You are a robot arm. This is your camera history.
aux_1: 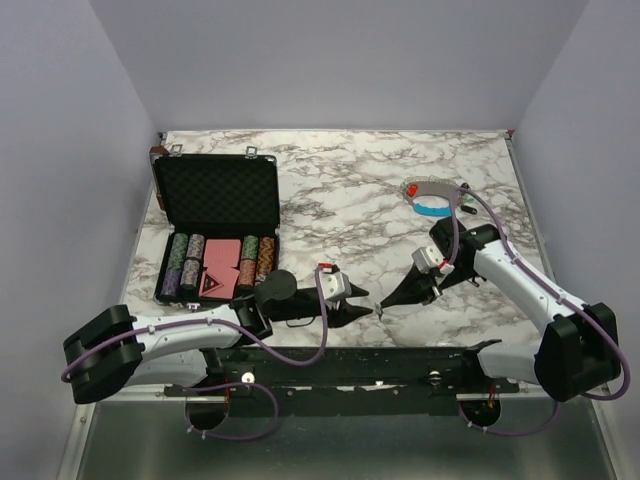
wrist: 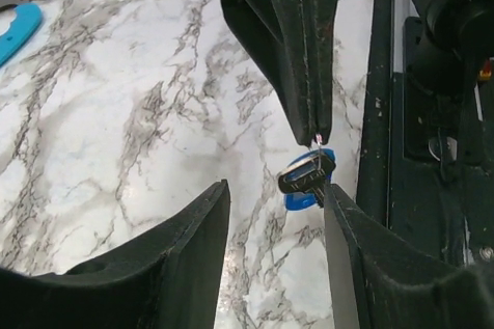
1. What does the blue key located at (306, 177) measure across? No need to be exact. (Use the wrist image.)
0.02 metres.
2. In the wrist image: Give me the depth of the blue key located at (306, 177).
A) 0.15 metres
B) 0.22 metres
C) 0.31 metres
A) 0.15 metres
